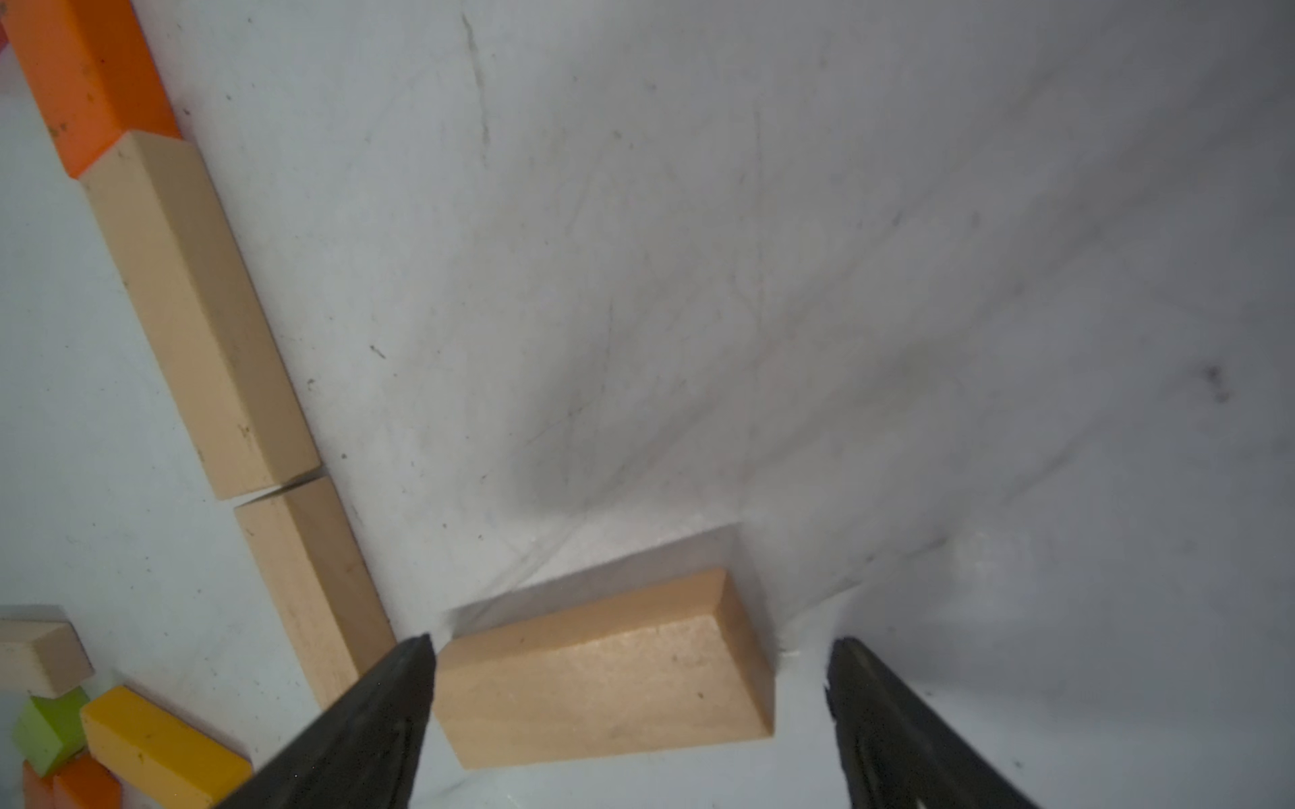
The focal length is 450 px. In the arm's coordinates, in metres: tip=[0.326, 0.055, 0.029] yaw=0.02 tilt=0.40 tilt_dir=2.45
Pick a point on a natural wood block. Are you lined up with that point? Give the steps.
Natural wood block: pixel (636, 672)
Going straight down, the gripper lands at: (636, 658)
Error right in the image ≈ 0.000 m
Error up in the image ≈ -0.003 m
Image right, in the arm's axes = (cos(yaw), sin(yaw)) = (cos(0.02), sin(0.02)) = (1.000, 0.020)
Image up, in the arm's axes = (-sin(yaw), cos(yaw)) = (-0.020, 1.000)
Move = error right × image right + error up × image up = 0.000 × (1.000, 0.020) + (-0.003) × (-0.020, 1.000) = (0.000, -0.003) m
Target = tip + move = (0.326, 0.055) + (0.000, -0.003) = (0.326, 0.052) m
Length of the move = √(0.000² + (-0.003)²) = 0.003 m
Lined up (within 0.02 m)? 0.003 < 0.02, so yes
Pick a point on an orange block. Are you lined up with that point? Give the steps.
Orange block: pixel (105, 88)
Going straight down, the gripper lands at: (636, 658)
Error right in the image ≈ -0.132 m
Error up in the image ≈ 0.116 m
Image right, in the arm's axes = (cos(yaw), sin(yaw)) = (cos(0.02), sin(0.02)) = (1.000, 0.020)
Image up, in the arm's axes = (-sin(yaw), cos(yaw)) = (-0.020, 1.000)
Move = error right × image right + error up × image up = -0.132 × (1.000, 0.020) + 0.116 × (-0.020, 1.000) = (-0.134, 0.113) m
Target = tip + move = (0.326, 0.055) + (-0.134, 0.113) = (0.192, 0.168) m
Length of the move = √((-0.134)² + 0.113²) = 0.175 m
Lined up (within 0.02 m)? 0.175 ≥ 0.02, so no
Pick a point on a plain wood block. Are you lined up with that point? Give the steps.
Plain wood block: pixel (150, 192)
Going straight down, the gripper lands at: (636, 658)
Error right in the image ≈ -0.123 m
Error up in the image ≈ 0.093 m
Image right, in the arm's axes = (cos(yaw), sin(yaw)) = (cos(0.02), sin(0.02)) = (1.000, 0.020)
Image up, in the arm's axes = (-sin(yaw), cos(yaw)) = (-0.020, 1.000)
Move = error right × image right + error up × image up = -0.123 × (1.000, 0.020) + 0.093 × (-0.020, 1.000) = (-0.125, 0.091) m
Target = tip + move = (0.326, 0.055) + (-0.125, 0.091) = (0.201, 0.146) m
Length of the move = √((-0.125)² + 0.091²) = 0.155 m
Lined up (within 0.02 m)? 0.155 ≥ 0.02, so no
